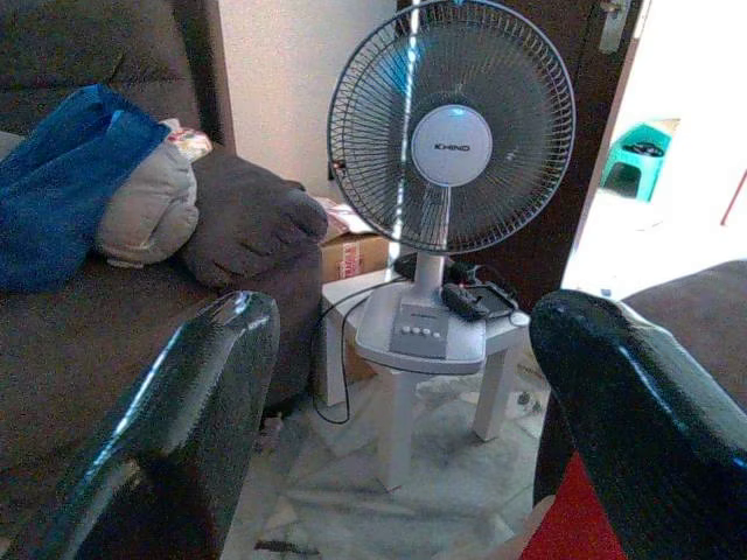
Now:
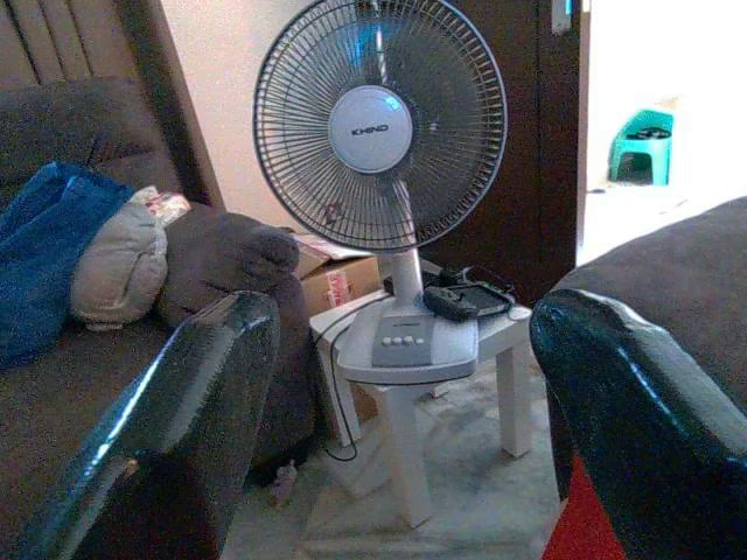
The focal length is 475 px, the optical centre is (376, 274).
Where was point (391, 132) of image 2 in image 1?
[471, 154]
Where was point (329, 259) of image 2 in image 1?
[347, 231]
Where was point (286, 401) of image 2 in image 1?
[288, 361]
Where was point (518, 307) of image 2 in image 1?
[520, 313]
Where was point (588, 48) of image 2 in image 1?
[629, 75]
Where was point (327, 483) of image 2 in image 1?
[310, 438]
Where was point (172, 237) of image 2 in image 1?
[200, 182]
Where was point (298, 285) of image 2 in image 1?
[319, 255]
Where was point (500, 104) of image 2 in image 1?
[568, 145]
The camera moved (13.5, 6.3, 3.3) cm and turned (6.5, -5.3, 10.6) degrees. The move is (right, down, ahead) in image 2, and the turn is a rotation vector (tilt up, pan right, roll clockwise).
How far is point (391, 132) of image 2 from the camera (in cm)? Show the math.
Same point in image 1: (471, 154)
Lens distortion: small
Without the rotation = (471, 154) rotated by (-6.5, 5.3, -10.6) degrees = (496, 189)
Shift in x = 496 - 391 = 105 px
Pixels from centre = 496 - 376 = 120 px
Depth = (focal length * move right - pixels from centre * move ahead) / shift = (475 * 13.5 - 120 * 3.3) / 105 = (6412.5 - 396) / 105 = 6016.5 / 105 = 57.3 cm
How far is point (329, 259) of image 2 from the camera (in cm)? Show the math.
Same point in image 1: (347, 231)
Lens distortion: small
Without the rotation = (347, 231) rotated by (-6.5, 5.3, -10.6) degrees = (388, 287)
Shift in x = 388 - 329 = 59 px
Pixels from centre = 388 - 376 = 12 px
Depth = (focal length * move right - pixels from centre * move ahead) / shift = (475 * 13.5 - 12 * 3.3) / 59 = (6412.5 - 39.6) / 59 = 6372.9 / 59 = 108.0 cm
